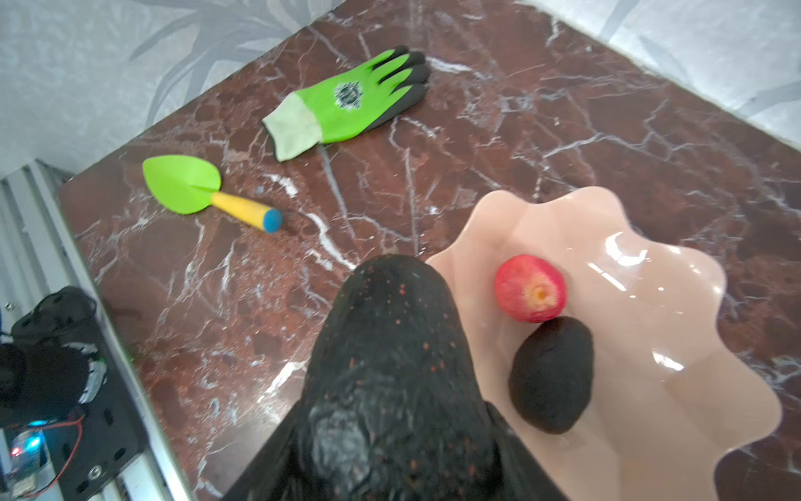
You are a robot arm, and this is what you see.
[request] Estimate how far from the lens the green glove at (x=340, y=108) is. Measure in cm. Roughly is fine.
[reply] around 38 cm
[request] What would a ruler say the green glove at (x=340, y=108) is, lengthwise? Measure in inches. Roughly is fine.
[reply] around 9 in
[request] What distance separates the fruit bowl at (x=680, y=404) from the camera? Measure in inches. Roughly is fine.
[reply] around 9 in
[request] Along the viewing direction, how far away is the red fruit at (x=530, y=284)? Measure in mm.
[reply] around 240 mm
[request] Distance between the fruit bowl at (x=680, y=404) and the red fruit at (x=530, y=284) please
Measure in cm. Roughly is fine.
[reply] around 14 cm
